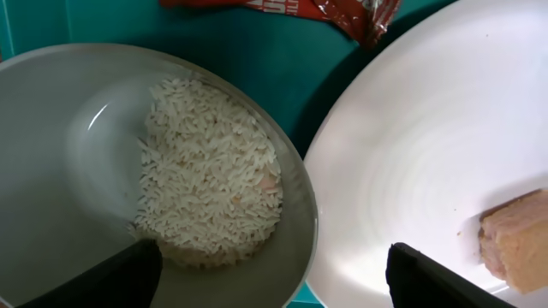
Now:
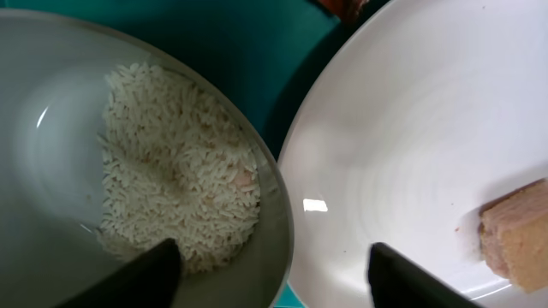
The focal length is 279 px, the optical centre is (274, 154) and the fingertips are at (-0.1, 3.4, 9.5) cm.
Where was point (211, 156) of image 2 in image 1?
[241, 161]
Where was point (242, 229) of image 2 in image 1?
[265, 227]
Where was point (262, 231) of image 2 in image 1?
[283, 229]
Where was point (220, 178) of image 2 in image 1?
[247, 181]
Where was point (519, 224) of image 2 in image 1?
[516, 230]
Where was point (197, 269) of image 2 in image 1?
[221, 263]
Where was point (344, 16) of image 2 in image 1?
[363, 42]
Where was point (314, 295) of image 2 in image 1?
[330, 292]
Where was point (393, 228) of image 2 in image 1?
[401, 231]
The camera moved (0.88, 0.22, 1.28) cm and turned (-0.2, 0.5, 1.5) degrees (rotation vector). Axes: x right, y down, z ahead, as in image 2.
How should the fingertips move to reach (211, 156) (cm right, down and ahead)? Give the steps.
Same point in image 1: (241, 161)
Lens distortion: small
With the camera's turn undone = (241, 161) rotated by (0.2, -0.5, -1.5) degrees = (239, 161)
Disparity in x = 239 − 211 = 28 px
Pixels from centre = 239 − 274 = -35 px
Depth = (focal length × move right − pixels from centre × move ahead) / disparity = (279 × 0.88 − (-35) × 1.28) / 28 = (245.52 − (-44.8)) / 28 = 290.32 / 28 = 10.4 cm
Right of the camera = (x − centre x) × depth / focal length = (211 − 274) × 10.4 / 279 = -2.3 cm
Down from the camera = (y − centre y) × depth / focal length = (156 − 154) × 10.4 / 279 = 0.1 cm
From the fingertips = (right, down, depth) − fingertips = (-2.3, 0.1, 10.4) − (-0.1, 3.4, 9.5) = (-2.2, -3.3, 0.9) cm
Between the fingers? no
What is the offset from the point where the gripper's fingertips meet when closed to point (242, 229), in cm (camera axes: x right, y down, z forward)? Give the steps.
Same point in image 1: (265, 227)
Lens distortion: small
With the camera's turn undone = (265, 227) rotated by (0.2, -0.5, -1.5) degrees = (264, 226)
Disparity in x = 264 − 242 = 22 px
Pixels from centre = 264 − 274 = -10 px
Depth = (focal length × move right − pixels from centre × move ahead) / disparity = (279 × 0.88 − (-10) × 1.28) / 22 = (245.52 − (-12.8)) / 22 = 258.32 / 22 = 11.7 cm
Right of the camera = (x − centre x) × depth / focal length = (242 − 274) × 11.7 / 279 = -1.3 cm
Down from the camera = (y − centre y) × depth / focal length = (229 − 154) × 11.7 / 279 = 3.1 cm
From the fingertips = (right, down, depth) − fingertips = (-1.3, 3.1, 11.7) − (-0.1, 3.4, 9.5) = (-1.2, -0.3, 2.2) cm
Between the fingers? no
